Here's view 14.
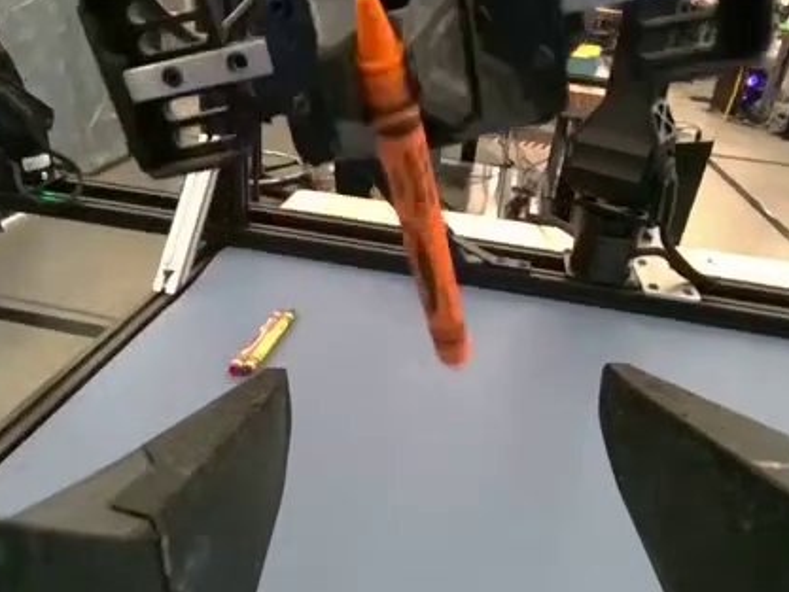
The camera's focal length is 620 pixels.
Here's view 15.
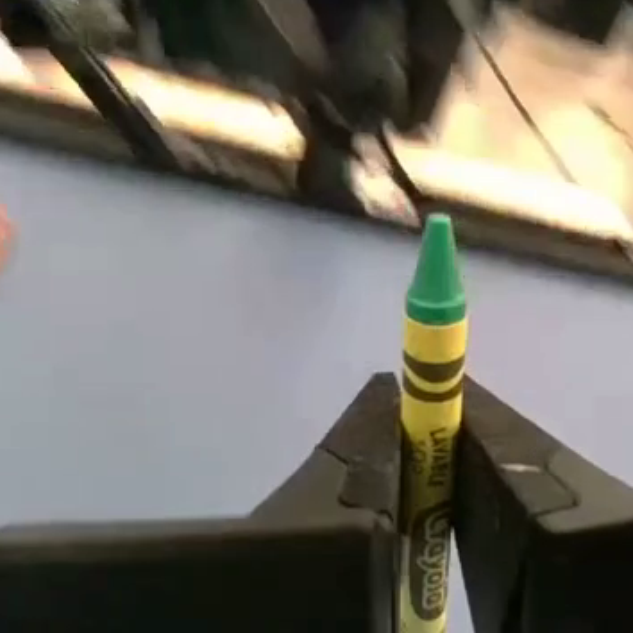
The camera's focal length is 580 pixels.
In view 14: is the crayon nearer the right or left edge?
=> Left
